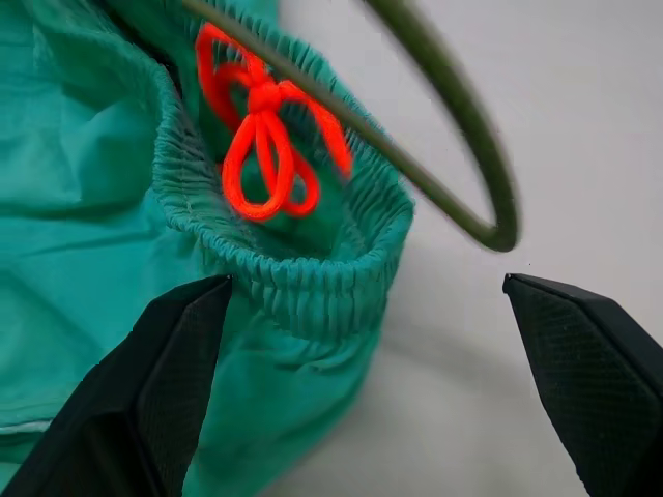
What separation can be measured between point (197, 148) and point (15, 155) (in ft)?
0.292

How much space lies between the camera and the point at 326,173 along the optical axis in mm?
124

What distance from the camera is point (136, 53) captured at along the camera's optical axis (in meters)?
0.131

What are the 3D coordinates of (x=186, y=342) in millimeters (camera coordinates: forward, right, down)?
(73, -25, 17)

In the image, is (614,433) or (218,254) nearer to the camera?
(614,433)

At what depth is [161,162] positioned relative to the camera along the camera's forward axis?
112 mm

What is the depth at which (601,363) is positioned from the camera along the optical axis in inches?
2.68

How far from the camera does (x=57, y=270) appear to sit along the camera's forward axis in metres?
0.144

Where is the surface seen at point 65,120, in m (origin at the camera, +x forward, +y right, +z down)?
(0.156, -0.102, -0.050)

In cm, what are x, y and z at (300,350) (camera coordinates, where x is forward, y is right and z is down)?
(10.1, -0.7, 2.5)

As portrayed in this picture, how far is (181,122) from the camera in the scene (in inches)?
4.76

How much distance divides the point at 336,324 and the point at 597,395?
53 millimetres

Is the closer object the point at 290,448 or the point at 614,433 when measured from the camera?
the point at 614,433

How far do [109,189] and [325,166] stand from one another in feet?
0.278

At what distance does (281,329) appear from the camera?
114mm

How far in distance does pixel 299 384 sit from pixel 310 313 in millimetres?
21

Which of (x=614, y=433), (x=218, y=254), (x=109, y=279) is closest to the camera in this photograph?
(x=614, y=433)

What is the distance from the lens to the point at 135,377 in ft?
0.199

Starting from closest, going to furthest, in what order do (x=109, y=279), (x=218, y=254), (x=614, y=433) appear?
1. (x=614, y=433)
2. (x=218, y=254)
3. (x=109, y=279)

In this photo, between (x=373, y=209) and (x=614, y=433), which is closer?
(x=614, y=433)

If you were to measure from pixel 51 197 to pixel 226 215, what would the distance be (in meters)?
0.080

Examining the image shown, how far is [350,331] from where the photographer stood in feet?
0.328

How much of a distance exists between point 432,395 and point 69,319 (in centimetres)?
12.1
